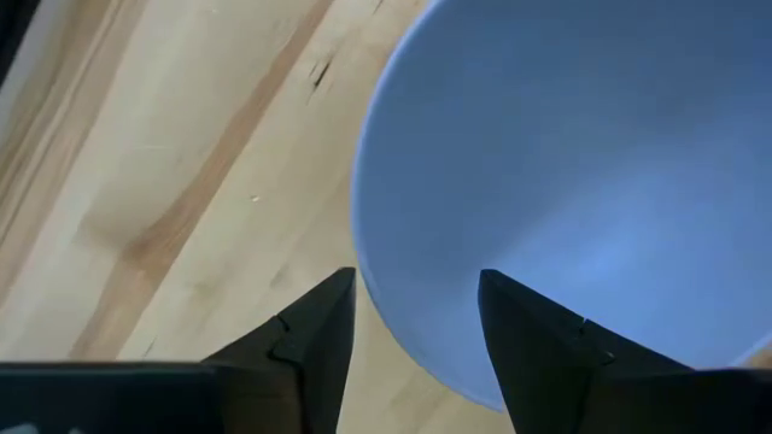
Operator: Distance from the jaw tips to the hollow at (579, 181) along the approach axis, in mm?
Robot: approx. 50mm
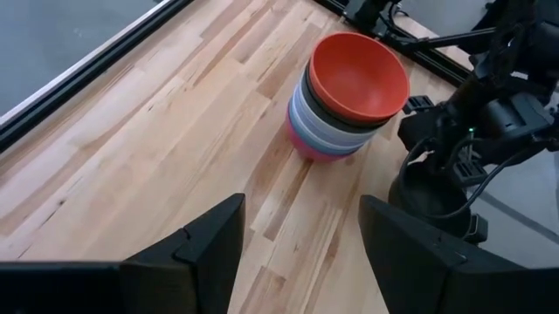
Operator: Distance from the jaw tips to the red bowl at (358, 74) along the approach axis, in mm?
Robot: approx. 382mm
